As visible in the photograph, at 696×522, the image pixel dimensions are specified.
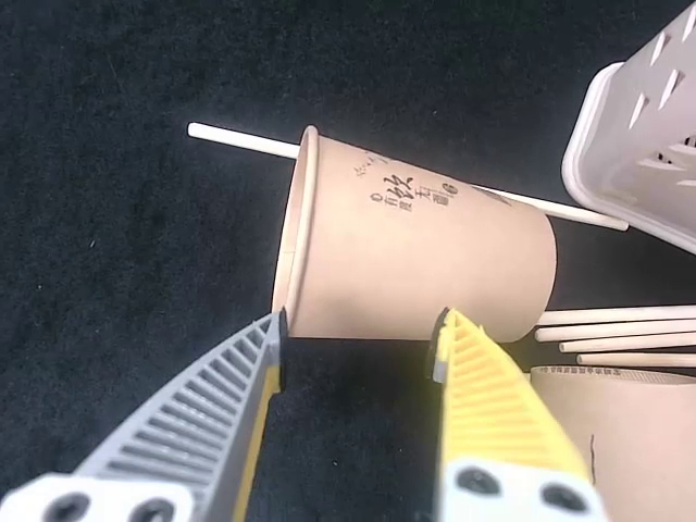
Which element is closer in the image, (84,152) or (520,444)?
(520,444)

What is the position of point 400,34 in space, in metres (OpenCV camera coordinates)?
(0.031, -0.104, 0.235)

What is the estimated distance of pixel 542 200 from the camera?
0.219 metres

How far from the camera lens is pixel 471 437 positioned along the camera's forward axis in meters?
0.091

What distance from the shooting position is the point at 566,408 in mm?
160

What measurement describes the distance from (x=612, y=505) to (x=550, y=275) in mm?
70

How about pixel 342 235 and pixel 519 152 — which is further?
pixel 519 152

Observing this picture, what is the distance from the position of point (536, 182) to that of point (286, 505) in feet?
0.571

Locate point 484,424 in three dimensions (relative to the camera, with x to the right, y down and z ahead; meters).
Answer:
(0.028, 0.032, 0.094)

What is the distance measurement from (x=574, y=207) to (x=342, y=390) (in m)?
0.131

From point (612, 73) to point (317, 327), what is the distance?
182 mm

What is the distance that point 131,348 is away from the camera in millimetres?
208

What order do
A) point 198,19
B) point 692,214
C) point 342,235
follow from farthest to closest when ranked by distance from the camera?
point 198,19, point 692,214, point 342,235

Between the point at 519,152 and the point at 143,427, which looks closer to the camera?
the point at 143,427

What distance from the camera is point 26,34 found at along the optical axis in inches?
9.05

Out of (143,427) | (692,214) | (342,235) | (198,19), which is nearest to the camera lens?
(143,427)

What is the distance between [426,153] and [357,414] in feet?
0.388

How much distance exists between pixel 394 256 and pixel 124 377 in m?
0.130

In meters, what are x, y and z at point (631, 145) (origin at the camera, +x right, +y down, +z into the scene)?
(0.108, -0.040, 0.182)

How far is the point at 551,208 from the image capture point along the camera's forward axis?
21.7 cm

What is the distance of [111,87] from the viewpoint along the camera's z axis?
22.6 cm

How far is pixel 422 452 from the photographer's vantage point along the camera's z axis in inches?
8.00

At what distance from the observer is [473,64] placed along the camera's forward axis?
0.762 feet
